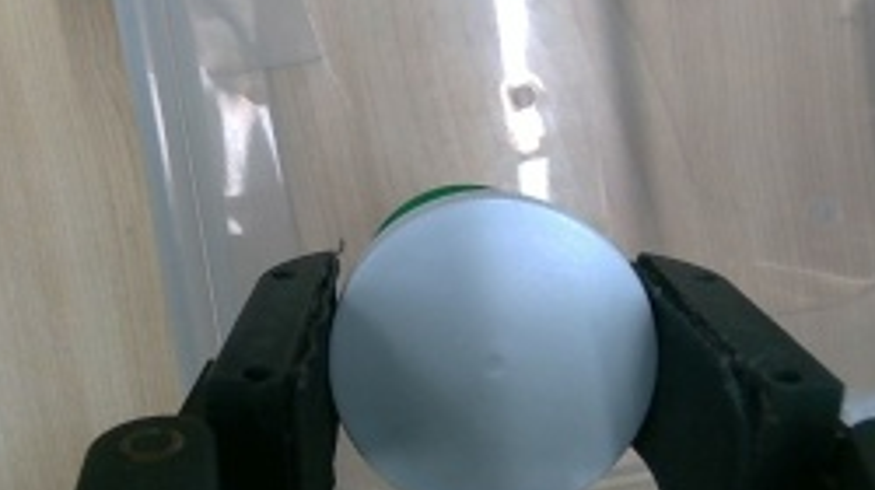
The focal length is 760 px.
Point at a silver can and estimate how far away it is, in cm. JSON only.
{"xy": [488, 358], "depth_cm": 9.0}
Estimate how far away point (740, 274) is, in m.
0.214
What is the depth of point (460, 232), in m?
0.090
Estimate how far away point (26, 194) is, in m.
0.205
